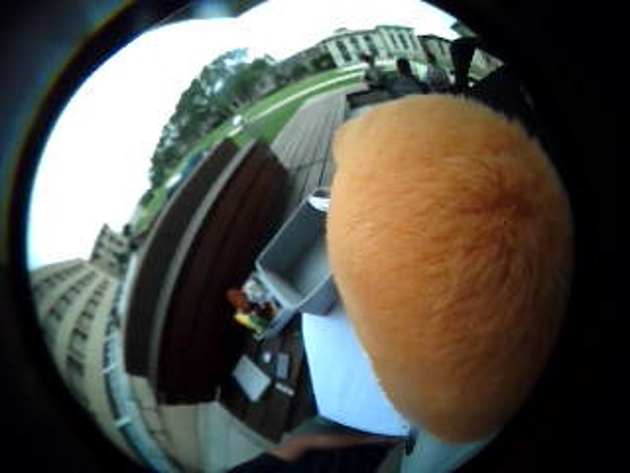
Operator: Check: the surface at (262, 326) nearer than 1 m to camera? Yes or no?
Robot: Yes.
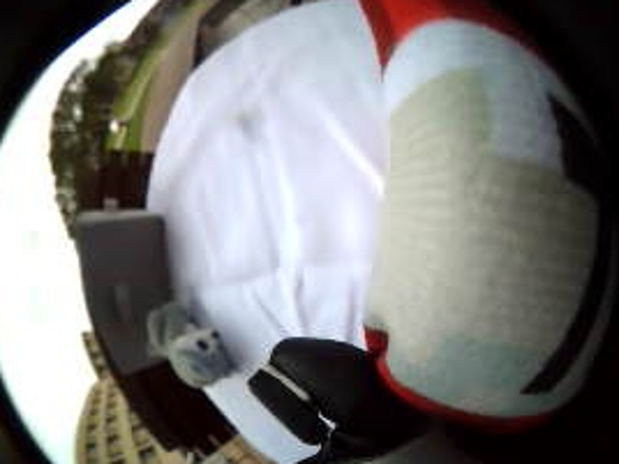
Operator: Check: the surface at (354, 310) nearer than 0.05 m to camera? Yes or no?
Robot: No.
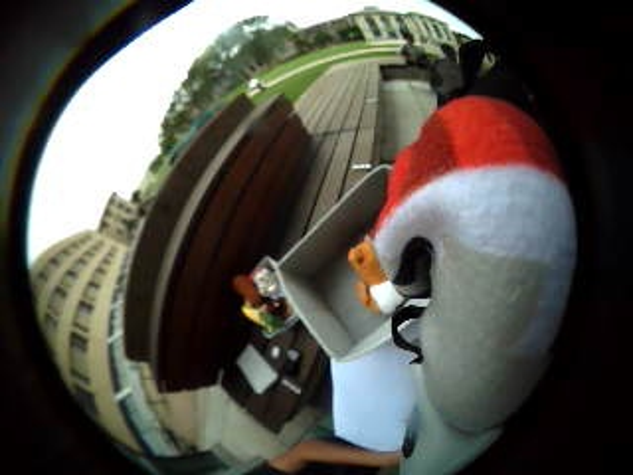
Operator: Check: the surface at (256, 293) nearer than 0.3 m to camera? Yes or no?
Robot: No.
